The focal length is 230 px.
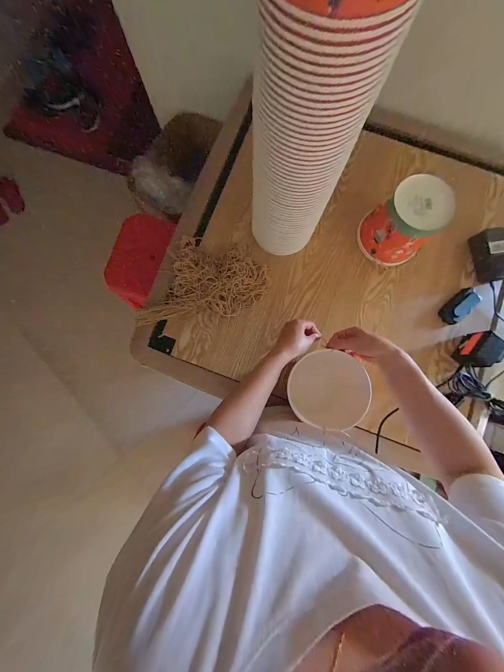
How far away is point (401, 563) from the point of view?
7.95 inches

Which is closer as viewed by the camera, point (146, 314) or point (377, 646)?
point (377, 646)

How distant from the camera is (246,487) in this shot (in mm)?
261

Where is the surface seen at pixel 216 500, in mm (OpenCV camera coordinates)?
(-36, 167, 240)

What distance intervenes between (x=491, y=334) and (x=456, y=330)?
71mm

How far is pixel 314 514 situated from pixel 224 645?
11.9 cm

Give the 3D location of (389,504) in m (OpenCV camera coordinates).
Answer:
(0.152, 0.187, 0.260)

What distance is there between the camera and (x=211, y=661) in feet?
0.469

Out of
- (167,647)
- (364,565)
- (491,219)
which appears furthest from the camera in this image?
(491,219)

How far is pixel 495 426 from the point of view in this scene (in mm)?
904

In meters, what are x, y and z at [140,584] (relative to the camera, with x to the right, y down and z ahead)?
(-0.081, 0.180, 0.170)

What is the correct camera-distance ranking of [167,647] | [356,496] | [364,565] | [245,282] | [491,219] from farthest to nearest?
[491,219]
[245,282]
[356,496]
[364,565]
[167,647]

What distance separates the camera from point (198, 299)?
584 millimetres

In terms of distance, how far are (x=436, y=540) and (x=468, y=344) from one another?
0.523 metres

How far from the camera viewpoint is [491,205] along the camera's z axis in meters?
0.651

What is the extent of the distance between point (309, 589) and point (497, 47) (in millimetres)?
1548

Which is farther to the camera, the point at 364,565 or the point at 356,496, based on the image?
the point at 356,496

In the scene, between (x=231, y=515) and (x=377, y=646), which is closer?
(x=377, y=646)

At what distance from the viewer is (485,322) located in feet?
2.009

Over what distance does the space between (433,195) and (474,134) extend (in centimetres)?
87.4

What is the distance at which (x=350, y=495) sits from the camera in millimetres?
266

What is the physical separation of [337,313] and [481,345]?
335 mm

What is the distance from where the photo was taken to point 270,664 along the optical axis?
0.140 metres
